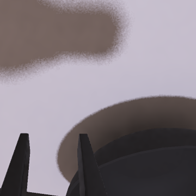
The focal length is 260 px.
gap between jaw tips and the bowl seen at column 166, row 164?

The gap is 0.206 metres.

